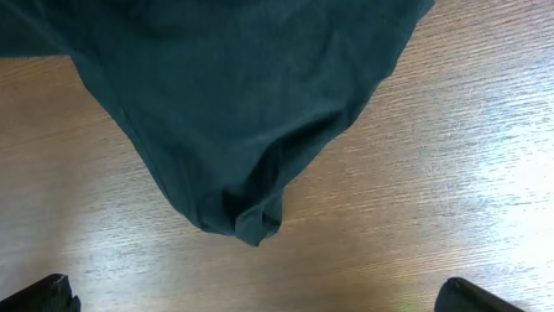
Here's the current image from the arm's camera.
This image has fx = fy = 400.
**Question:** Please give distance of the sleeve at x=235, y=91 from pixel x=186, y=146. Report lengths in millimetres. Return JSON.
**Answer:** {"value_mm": 53}

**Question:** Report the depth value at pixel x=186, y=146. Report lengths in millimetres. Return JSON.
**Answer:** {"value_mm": 267}

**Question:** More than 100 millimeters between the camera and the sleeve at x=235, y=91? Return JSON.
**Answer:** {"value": true}

